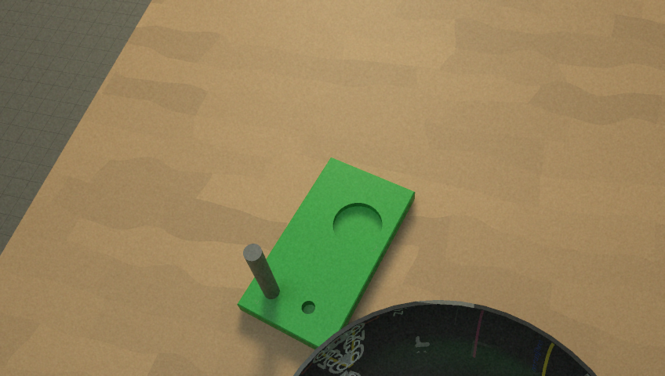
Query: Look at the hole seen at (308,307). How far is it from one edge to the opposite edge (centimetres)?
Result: 0.6
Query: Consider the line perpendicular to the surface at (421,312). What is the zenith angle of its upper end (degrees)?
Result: 76
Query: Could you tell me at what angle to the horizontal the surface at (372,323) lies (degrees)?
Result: 79
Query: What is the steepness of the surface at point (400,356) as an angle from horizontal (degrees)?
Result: 45
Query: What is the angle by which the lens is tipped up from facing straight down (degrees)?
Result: 31
